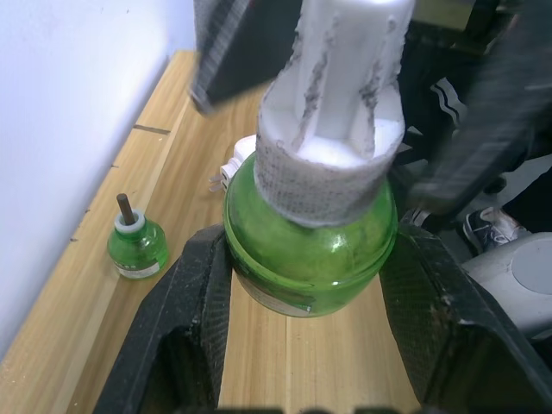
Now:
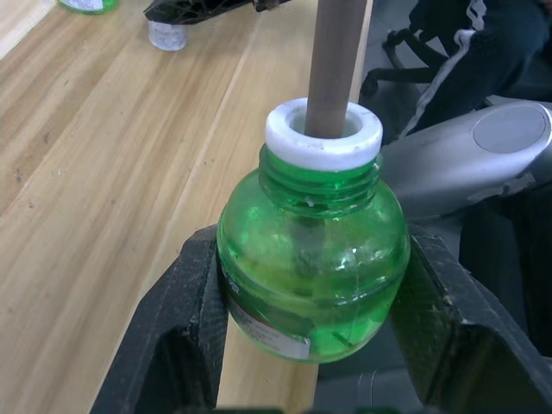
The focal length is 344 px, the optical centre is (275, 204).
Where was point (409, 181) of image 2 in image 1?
hidden
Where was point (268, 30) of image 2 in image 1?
hidden
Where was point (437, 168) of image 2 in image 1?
hidden
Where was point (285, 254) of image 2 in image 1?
moved
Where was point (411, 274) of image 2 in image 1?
on the gripper
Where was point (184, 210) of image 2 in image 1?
out of view
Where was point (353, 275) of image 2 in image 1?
moved
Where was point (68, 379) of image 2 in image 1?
out of view
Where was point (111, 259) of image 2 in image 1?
out of view
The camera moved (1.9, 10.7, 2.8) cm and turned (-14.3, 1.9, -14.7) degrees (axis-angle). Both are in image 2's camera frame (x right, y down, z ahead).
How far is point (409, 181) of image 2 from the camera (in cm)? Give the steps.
Same point in image 1: hidden, so can't triangulate
Estimated depth ≈ 36.0 cm
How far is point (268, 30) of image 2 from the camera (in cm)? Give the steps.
Same point in image 1: hidden, so can't triangulate
Estimated depth ≈ 28.2 cm
